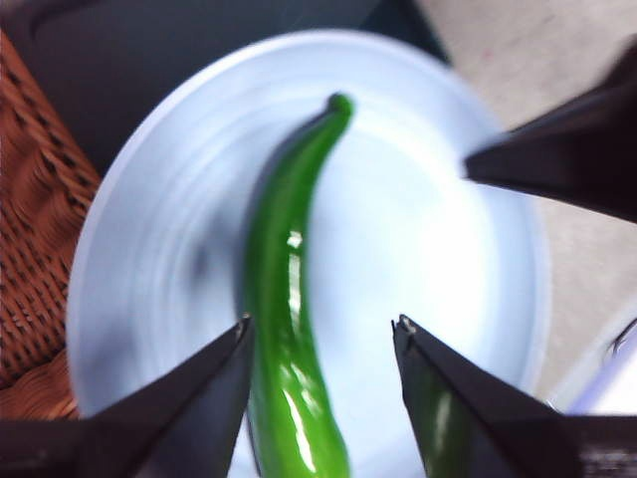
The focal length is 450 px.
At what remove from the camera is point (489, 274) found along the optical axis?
0.770 feet

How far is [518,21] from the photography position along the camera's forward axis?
402mm

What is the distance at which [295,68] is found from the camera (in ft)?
0.64

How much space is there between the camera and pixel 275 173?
0.20 meters

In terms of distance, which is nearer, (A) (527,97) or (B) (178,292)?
(B) (178,292)

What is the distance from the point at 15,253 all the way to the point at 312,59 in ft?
0.59

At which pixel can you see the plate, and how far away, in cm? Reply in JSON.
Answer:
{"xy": [148, 248], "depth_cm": 18.3}

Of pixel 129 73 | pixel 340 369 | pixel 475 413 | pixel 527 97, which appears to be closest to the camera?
pixel 475 413

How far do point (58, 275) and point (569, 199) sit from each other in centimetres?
24.1

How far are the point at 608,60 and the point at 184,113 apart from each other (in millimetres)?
436

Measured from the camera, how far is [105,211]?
0.542 ft

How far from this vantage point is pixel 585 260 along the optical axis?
15.21 inches

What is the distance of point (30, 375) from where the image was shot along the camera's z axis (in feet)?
0.73

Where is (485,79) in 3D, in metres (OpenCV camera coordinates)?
(0.133, -0.134, 0.380)

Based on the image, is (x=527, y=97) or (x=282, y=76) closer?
(x=282, y=76)

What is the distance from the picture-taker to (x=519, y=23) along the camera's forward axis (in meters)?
0.40

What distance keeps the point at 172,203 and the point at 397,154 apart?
10.8 cm

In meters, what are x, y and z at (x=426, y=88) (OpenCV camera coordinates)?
(0.048, -0.072, 0.215)

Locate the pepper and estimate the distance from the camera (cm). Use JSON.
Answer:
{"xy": [289, 329], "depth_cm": 18.5}
